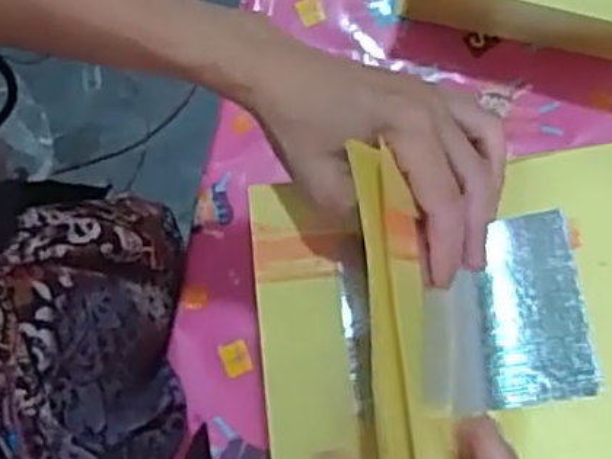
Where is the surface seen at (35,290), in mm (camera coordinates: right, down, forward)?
(-129, 28, 440)

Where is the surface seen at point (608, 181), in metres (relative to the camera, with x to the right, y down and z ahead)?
(0.152, -0.024, 0.446)

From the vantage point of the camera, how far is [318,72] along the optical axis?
1.383 ft

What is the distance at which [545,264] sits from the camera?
45.0 cm

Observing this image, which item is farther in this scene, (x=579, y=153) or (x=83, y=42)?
(x=579, y=153)

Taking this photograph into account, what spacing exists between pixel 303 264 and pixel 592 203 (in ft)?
0.485

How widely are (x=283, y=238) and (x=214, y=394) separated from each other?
18.9 centimetres

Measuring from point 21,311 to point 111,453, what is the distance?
0.270 ft

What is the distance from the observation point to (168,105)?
4.744 feet

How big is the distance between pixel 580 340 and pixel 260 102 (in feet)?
0.631

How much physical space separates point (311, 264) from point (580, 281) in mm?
134

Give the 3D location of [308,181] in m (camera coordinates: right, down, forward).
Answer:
(0.001, -0.023, 0.423)

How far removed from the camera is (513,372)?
0.446m

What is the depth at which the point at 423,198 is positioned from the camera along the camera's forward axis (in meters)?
0.409

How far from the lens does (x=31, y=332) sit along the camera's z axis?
0.429 m

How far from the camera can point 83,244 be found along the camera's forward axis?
49.2 cm

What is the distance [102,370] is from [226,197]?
0.195m

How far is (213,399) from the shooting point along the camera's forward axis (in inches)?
23.93

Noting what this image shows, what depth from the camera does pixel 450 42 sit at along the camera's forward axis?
0.639m
